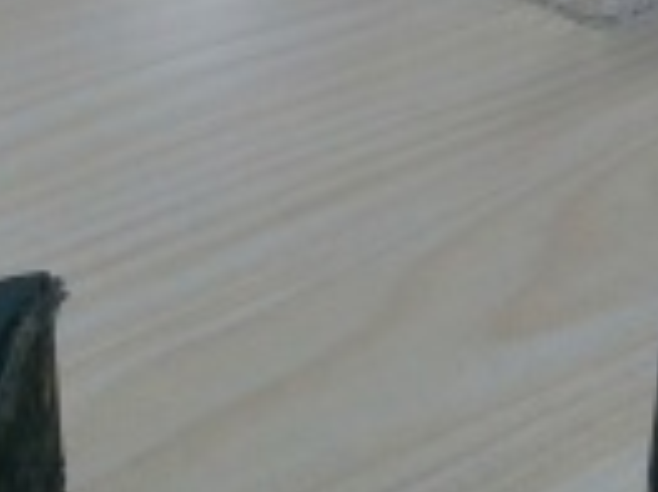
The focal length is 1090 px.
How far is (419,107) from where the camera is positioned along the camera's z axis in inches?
10.30

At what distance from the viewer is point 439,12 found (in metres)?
0.30

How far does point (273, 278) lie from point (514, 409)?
5.3cm

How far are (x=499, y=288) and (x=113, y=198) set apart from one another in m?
0.08

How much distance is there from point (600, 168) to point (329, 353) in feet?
0.28

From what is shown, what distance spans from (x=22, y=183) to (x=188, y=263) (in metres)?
0.05

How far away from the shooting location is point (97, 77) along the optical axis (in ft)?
0.89

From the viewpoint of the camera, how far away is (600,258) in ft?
0.71

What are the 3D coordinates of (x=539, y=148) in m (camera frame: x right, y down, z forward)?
(0.047, -0.022, 0.249)

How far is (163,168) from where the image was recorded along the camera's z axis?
23.8cm

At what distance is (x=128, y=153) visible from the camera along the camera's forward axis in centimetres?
24.3

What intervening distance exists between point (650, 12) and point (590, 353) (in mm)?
150

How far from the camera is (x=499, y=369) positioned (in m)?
0.19

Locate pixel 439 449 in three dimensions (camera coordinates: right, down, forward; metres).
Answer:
(0.017, 0.032, 0.173)

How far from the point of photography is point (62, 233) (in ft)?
0.71

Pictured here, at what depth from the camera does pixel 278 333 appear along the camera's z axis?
0.636ft

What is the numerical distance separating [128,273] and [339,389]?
0.164ft

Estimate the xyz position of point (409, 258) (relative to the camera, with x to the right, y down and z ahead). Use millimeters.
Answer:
(15, 3, 213)
